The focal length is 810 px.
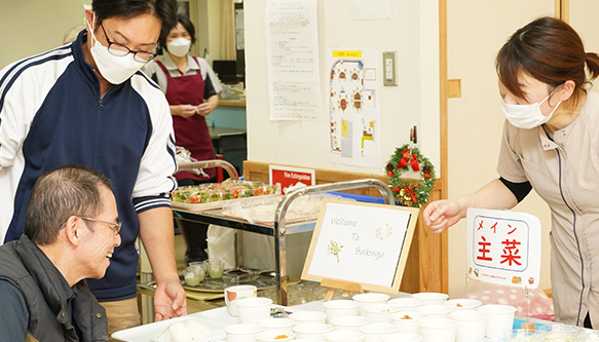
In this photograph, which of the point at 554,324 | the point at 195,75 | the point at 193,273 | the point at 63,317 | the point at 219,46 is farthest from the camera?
the point at 219,46

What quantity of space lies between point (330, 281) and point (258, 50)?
243cm

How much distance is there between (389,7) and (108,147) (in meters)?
2.00

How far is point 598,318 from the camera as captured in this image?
2.50m

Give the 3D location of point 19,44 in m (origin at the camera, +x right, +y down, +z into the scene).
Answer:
(-2.86, -1.29, 8.29)

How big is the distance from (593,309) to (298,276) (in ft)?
6.23

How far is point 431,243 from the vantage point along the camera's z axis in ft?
13.7

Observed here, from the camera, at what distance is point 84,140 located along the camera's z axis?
2.62 metres

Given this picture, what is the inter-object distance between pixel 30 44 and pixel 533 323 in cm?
713

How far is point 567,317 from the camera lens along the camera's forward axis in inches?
103

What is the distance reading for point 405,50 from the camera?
411cm

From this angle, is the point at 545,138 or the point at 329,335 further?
the point at 545,138

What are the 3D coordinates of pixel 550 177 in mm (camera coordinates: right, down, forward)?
(804, 20, 2569)

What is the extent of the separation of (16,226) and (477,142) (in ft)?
8.54

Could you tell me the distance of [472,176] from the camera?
4.38 m

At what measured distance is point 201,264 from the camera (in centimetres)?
416

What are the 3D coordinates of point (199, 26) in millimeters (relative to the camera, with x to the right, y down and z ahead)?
(-1342, -1951, 10907)

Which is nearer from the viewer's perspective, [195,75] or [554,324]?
[554,324]

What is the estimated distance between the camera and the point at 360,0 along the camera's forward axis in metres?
4.30

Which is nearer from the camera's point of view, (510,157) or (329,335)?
(329,335)

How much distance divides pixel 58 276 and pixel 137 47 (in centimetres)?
89

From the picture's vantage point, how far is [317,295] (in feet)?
11.8

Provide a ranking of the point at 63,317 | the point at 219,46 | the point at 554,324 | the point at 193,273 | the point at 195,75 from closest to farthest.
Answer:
the point at 63,317, the point at 554,324, the point at 193,273, the point at 195,75, the point at 219,46
